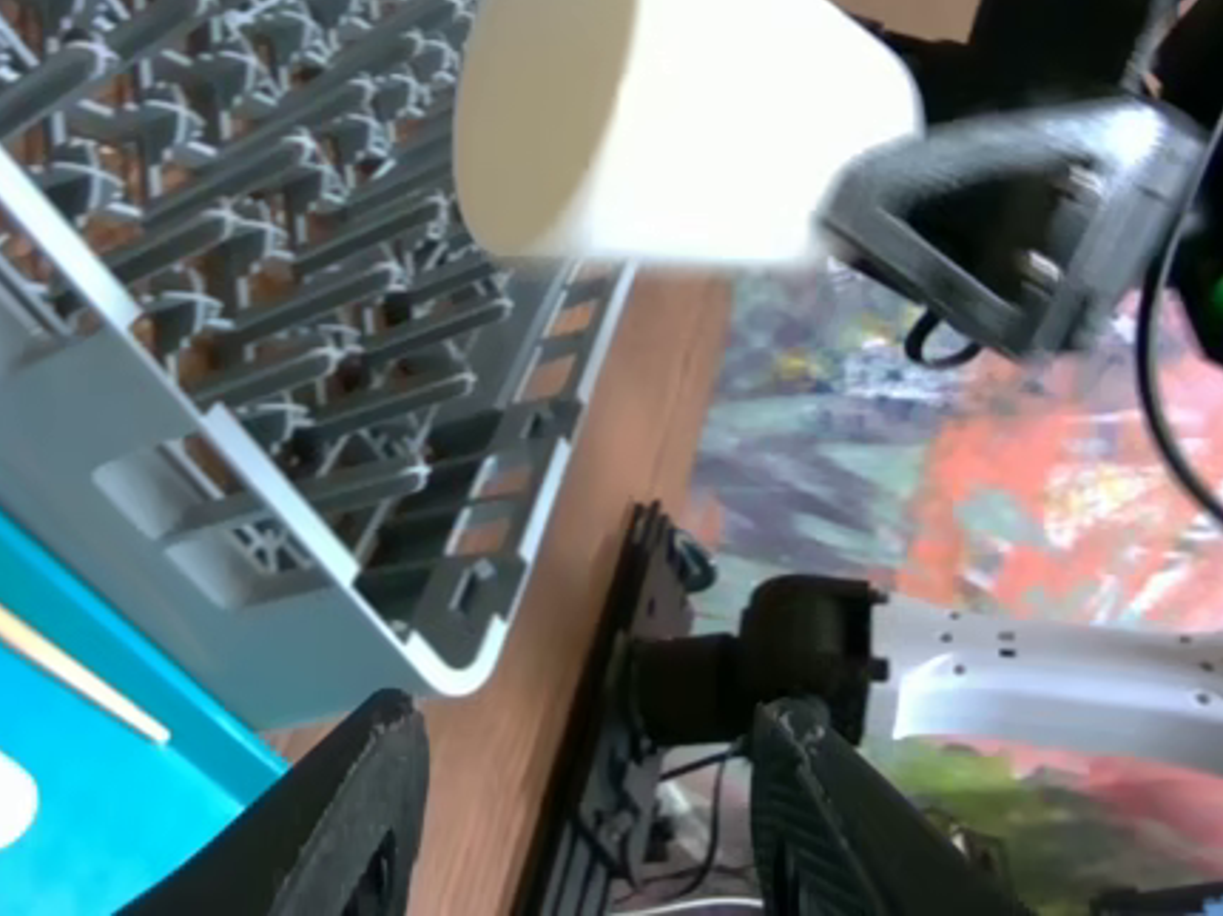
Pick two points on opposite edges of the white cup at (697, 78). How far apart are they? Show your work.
Real size ≈ 9.8 cm
Endpoints: (465, 68), (914, 89)
Apparent size = √((914 - 465)² + (89 - 68)²) = 449 px
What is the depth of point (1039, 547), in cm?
111.5
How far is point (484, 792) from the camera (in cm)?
45.8
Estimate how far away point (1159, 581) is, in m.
1.090
